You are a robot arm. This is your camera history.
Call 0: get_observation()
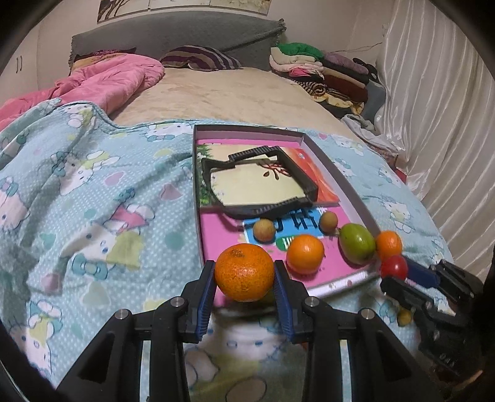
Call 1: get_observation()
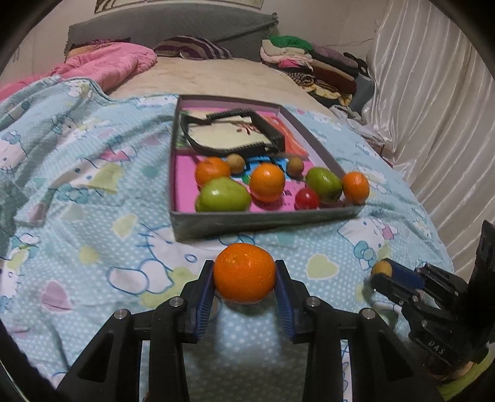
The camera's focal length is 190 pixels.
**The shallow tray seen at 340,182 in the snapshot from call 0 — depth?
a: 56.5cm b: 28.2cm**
b

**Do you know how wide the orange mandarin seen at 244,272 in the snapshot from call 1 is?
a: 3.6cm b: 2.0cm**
a

